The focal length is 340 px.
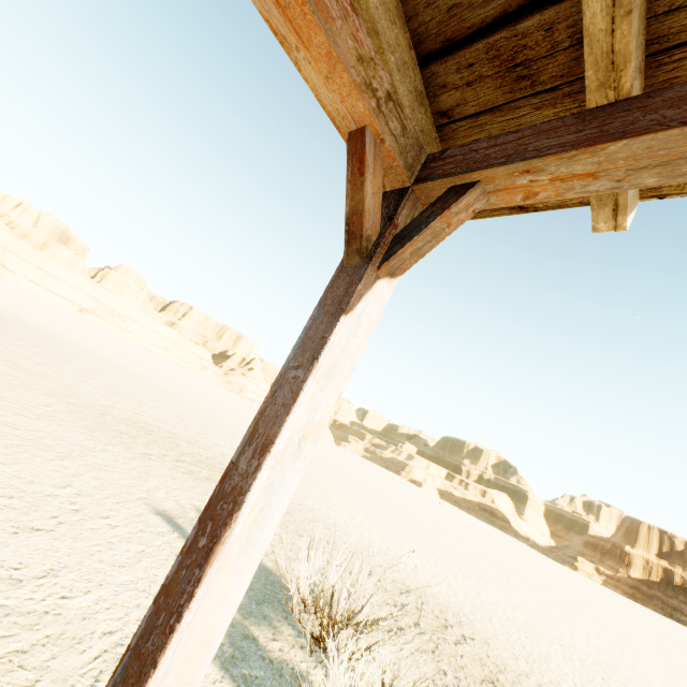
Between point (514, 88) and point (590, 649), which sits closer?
point (514, 88)

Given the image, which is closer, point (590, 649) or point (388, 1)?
point (388, 1)

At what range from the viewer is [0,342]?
35.0 ft

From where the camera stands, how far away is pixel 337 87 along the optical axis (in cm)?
115

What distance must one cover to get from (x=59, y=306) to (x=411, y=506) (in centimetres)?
7209

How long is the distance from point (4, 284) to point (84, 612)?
221 ft

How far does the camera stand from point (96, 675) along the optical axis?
227 cm

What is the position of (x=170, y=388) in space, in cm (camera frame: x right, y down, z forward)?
(-1196, 307, 2370)

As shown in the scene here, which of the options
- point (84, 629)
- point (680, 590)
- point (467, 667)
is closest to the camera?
point (84, 629)

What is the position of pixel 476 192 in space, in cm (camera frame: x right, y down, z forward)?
(47, -54, 123)

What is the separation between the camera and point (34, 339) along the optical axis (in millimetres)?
14688

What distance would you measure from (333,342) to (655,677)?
1746cm

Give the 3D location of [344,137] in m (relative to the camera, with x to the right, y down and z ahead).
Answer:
(0.00, -0.79, 1.32)

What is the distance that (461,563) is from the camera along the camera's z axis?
44.7ft

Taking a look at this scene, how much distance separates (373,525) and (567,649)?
19.4 feet

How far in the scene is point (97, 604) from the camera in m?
2.83

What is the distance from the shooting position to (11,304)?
25266 mm

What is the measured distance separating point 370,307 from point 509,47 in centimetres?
99

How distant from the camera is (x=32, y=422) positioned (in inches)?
231

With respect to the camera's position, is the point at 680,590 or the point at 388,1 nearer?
the point at 388,1

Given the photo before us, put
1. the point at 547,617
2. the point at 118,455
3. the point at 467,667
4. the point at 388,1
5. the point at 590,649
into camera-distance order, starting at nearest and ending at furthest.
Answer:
the point at 388,1 → the point at 467,667 → the point at 118,455 → the point at 590,649 → the point at 547,617

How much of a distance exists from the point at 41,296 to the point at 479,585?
3261 inches

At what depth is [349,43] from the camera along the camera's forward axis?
108 cm
